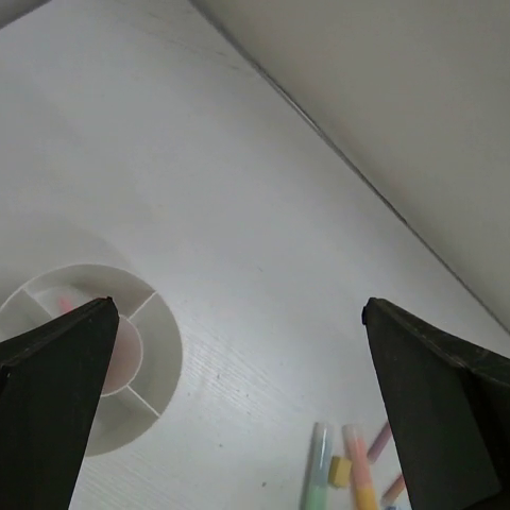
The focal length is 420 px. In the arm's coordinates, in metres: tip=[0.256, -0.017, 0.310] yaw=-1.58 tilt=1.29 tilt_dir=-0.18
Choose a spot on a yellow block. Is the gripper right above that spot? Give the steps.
Yellow block: pixel (340, 468)
Where the gripper would land: (85, 372)
Offset right in the picture ≈ 0.311 m
Offset up in the picture ≈ -0.102 m
Picture right, in the arm's axes = (cos(yaw), sin(yaw)) = (cos(-1.58), sin(-1.58)) = (-0.009, -1.000)
Picture up, in the arm's axes = (-sin(yaw), cos(yaw)) = (1.000, -0.009)
Move = offset right * picture right + offset up * picture up = 0.311 * (-0.009, -1.000) + (-0.102) * (1.000, -0.009) = (-0.105, -0.310) m
New position = tip + move = (0.256, -0.017) + (-0.105, -0.310) = (0.151, -0.327) m
Distance to move = sqrt((-0.105)^2 + (-0.310)^2) = 0.327 m
Lined up (within 0.02 m)? 0.327 >= 0.02, so no
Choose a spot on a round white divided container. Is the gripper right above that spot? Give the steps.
Round white divided container: pixel (120, 408)
Where the gripper would land: (85, 372)
Offset right in the picture ≈ 0.018 m
Offset up in the picture ≈ -0.034 m
Picture right, in the arm's axes = (cos(yaw), sin(yaw)) = (cos(-1.58), sin(-1.58)) = (-0.009, -1.000)
Picture up, in the arm's axes = (-sin(yaw), cos(yaw)) = (1.000, -0.009)
Move = offset right * picture right + offset up * picture up = 0.018 * (-0.009, -1.000) + (-0.034) * (1.000, -0.009) = (-0.034, -0.018) m
New position = tip + move = (0.256, -0.017) + (-0.034, -0.018) = (0.222, -0.035) m
Distance to move = sqrt((-0.034)^2 + (-0.018)^2) = 0.038 m
Lined up (within 0.02 m)? 0.038 >= 0.02, so no
